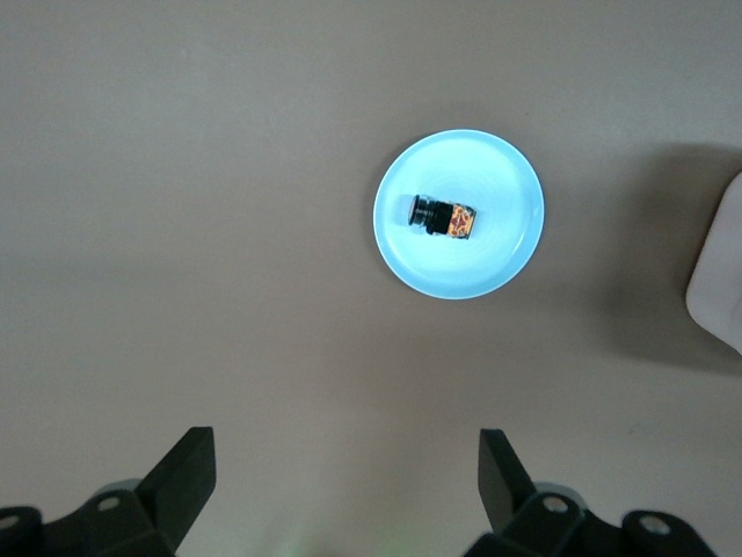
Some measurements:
The light blue plate at (467, 167) has a width of 19 cm.
